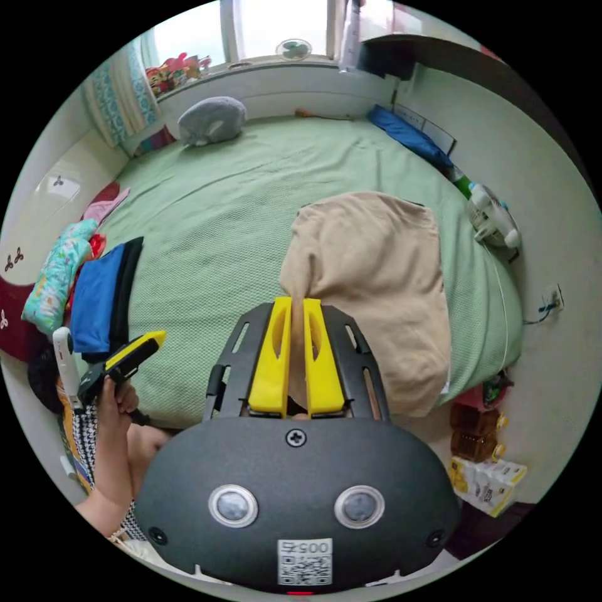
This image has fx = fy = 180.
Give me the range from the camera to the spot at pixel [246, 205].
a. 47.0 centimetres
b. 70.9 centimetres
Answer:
a
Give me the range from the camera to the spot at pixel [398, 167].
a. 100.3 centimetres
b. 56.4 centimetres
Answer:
b
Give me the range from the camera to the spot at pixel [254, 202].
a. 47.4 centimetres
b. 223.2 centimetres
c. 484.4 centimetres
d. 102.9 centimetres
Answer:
a
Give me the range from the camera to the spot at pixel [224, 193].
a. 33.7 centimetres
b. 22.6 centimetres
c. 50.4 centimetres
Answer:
c
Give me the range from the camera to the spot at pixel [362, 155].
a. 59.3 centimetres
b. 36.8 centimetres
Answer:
a
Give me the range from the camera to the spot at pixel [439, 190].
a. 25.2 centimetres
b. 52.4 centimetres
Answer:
b
